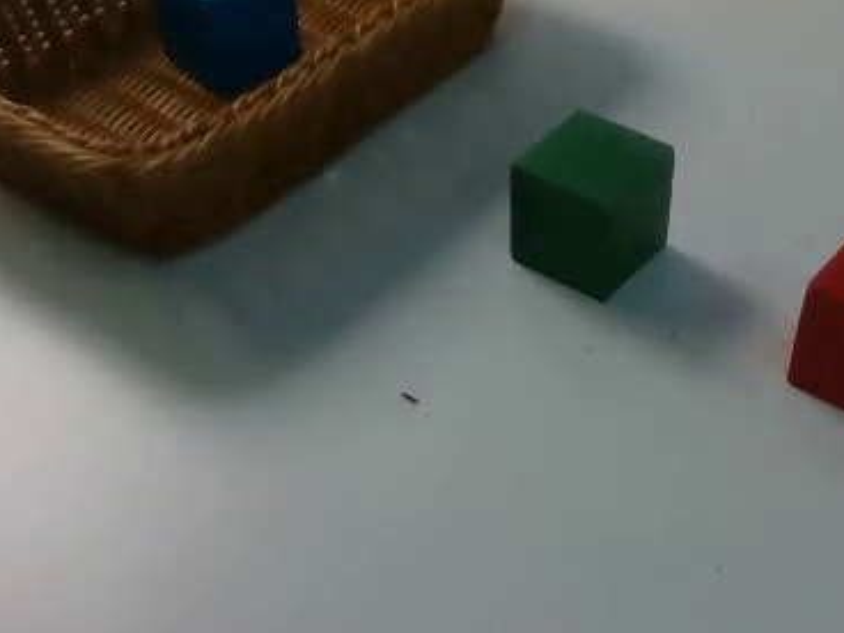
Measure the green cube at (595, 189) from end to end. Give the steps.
True span ≈ 6.7 cm
Edge pixels: (557, 279), (622, 127)
Span in the image = √((622 − 557)² + (279 − 127)²) = 165 px
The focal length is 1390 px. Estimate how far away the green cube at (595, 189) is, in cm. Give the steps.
Depth = focal length × true span / span in the image = 1390 × 6.7 / 165 = 56.4 cm
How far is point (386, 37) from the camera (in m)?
0.62
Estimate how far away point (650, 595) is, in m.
0.49
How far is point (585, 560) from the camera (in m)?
0.50
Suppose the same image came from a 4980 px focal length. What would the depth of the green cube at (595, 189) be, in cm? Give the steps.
Depth = focal length × true span / span in the image = 4980 × 6.7 / 165 = 202.2 cm
